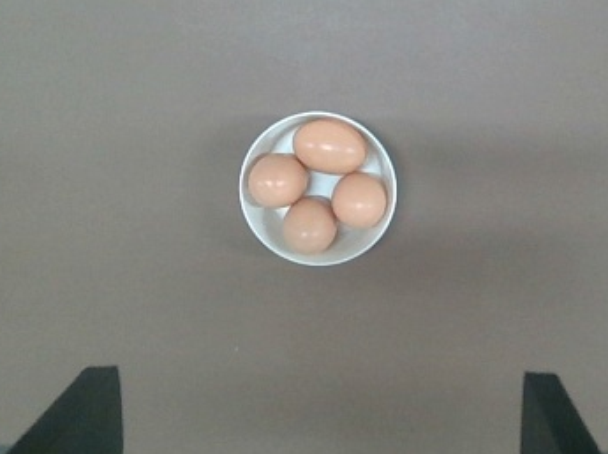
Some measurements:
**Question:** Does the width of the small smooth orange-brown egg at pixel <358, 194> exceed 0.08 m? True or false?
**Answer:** False.

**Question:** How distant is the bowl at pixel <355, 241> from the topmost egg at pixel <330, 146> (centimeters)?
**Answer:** 7.8 cm.

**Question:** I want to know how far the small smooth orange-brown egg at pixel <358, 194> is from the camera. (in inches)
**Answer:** 20.3 in.

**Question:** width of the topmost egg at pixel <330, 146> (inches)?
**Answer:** 2.2 in.

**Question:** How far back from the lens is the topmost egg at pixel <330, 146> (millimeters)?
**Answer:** 512 mm.

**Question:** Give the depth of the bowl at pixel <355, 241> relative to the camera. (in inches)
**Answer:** 20.8 in.

